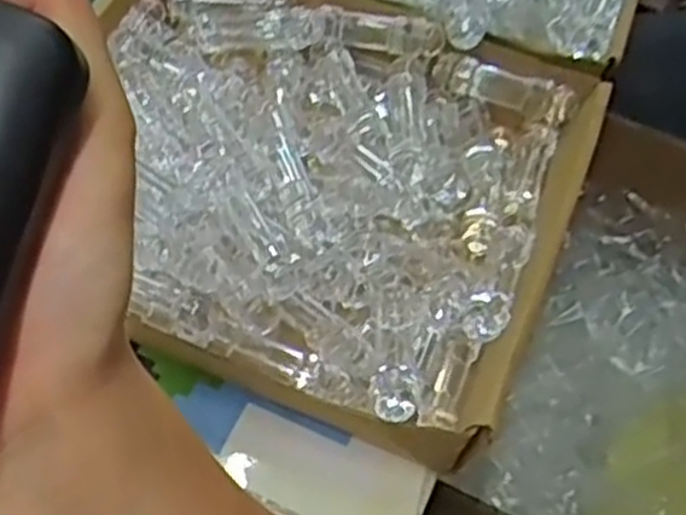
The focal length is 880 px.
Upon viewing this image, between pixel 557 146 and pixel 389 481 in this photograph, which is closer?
pixel 389 481

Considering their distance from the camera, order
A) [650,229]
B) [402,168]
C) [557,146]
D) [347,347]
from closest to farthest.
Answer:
[347,347] < [402,168] < [557,146] < [650,229]

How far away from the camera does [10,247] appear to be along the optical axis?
0.17 metres

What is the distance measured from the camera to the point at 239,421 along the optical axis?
458mm

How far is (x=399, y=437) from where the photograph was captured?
17.10 inches

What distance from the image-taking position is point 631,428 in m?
0.76

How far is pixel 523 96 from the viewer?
1.976 ft

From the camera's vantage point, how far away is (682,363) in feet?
2.56

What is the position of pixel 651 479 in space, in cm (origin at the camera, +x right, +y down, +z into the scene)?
(24.3, 17.9, 73.3)

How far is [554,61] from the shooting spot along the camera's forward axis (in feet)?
1.96

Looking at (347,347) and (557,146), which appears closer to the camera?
(347,347)

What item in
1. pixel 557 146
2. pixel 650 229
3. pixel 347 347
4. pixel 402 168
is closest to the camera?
pixel 347 347

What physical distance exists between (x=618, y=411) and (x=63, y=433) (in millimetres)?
658

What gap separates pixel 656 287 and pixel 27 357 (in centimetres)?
67.3

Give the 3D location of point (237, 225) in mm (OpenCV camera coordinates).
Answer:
(-55, -16, 457)

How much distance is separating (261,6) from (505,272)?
23.7 centimetres

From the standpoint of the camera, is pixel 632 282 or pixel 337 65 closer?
pixel 337 65

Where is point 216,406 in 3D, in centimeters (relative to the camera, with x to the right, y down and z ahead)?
(-6.7, 7.9, 46.1)

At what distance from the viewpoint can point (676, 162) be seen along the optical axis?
0.79 meters

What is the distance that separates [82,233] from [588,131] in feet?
1.44

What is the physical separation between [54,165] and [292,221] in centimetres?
31.0

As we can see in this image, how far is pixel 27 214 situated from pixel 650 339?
690mm

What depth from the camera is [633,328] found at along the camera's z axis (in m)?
0.78
